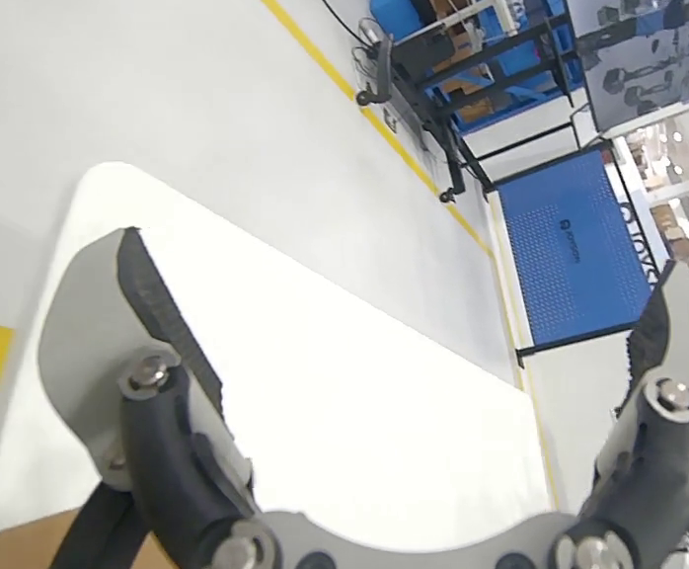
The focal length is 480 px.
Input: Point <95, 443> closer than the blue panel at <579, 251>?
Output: yep
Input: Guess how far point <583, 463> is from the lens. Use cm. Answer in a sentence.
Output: The z-distance from the camera to point <583, 463> is 300.9 centimeters.
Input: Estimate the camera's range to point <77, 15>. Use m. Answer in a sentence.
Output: Point <77, 15> sits 1.053 meters from the camera.
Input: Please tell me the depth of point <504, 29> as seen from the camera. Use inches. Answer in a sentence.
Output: Seen from the camera, point <504, 29> lies at a depth of 96.6 inches.
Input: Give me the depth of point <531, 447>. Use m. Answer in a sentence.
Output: The camera is separated from point <531, 447> by 0.939 meters.
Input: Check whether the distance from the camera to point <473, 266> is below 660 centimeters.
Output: yep
